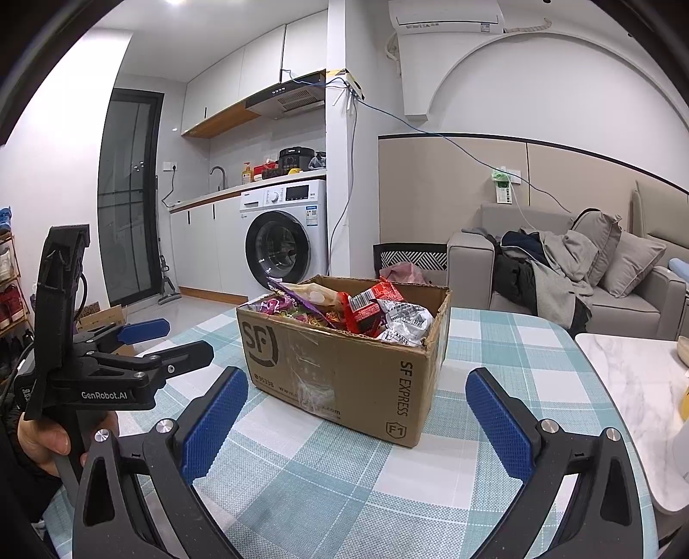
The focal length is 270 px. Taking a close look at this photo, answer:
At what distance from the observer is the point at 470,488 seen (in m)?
0.17

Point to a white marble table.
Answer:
(637, 387)

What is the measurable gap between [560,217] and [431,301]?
176.1 cm

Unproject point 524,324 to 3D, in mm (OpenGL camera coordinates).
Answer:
(359, -60, -480)

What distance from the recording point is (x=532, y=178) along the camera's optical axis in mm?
1584

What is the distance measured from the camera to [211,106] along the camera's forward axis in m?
1.89

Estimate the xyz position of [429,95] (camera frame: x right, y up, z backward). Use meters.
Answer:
(0.612, 1.697, -1.675)

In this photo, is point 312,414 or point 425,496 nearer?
point 425,496

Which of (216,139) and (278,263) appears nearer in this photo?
(278,263)

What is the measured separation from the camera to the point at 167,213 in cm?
228.3

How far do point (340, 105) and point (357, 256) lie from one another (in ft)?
3.46

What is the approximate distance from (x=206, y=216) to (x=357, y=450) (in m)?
2.45

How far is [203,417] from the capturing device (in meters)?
0.07

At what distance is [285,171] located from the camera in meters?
1.81

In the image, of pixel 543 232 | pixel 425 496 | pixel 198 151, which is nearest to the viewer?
pixel 425 496

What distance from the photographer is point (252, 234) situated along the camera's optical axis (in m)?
1.74

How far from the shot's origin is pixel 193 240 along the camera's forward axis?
2.21m

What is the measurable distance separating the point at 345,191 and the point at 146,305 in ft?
7.96
